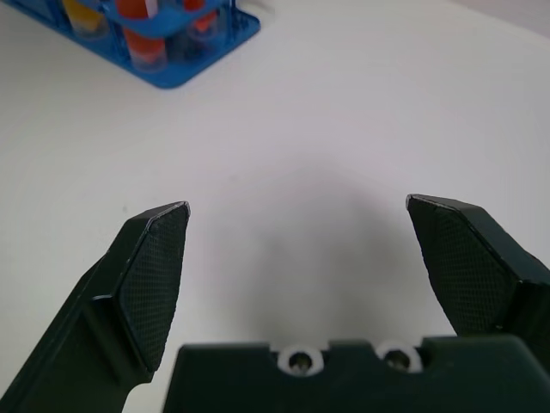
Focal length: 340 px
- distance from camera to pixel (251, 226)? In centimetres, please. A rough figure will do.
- Looks like 18 cm.
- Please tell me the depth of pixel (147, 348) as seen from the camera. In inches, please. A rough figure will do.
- Close to 3 in.
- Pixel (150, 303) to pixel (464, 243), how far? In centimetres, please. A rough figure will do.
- Best guess: 7 cm.
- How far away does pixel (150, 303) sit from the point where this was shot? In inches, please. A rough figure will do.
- Around 3 in.
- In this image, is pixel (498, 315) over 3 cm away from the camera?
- yep
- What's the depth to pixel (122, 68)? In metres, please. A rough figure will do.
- Close to 0.27 m.
